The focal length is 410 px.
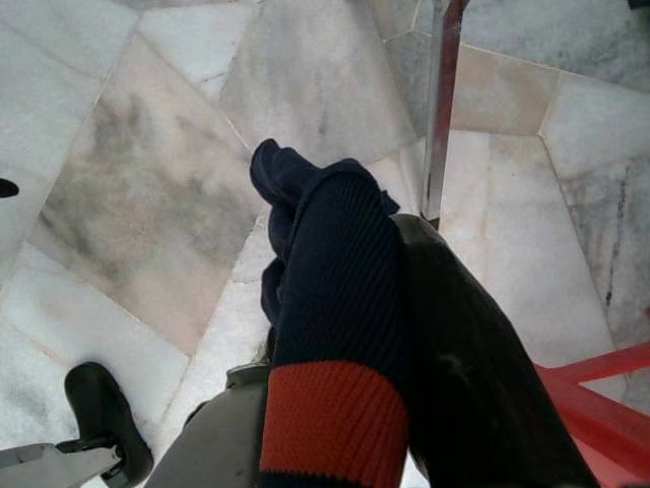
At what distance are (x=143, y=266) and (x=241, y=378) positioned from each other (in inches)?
16.30

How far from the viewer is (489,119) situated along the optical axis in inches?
26.42

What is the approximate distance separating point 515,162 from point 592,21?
0.906ft

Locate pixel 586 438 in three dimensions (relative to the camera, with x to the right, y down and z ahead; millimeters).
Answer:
(278, 214, 436)

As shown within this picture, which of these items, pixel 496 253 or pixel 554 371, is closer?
pixel 554 371

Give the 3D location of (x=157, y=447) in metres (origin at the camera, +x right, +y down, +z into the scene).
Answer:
(-0.260, 0.320, 0.622)

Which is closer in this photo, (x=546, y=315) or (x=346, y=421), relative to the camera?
(x=346, y=421)

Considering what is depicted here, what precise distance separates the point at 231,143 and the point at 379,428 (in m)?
0.626

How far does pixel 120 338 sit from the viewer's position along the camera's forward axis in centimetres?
62.9

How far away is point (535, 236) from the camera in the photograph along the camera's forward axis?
0.667m

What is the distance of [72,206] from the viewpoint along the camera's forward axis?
639mm

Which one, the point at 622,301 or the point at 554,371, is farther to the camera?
the point at 622,301

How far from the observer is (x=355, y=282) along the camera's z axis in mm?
65

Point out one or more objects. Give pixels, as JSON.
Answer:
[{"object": "orange band", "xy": [330, 408]}, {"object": "red hanger", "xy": [583, 402]}]

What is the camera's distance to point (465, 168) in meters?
0.666

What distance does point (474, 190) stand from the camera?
66.5 cm

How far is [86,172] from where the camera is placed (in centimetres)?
64.3

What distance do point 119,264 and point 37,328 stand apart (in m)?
0.159
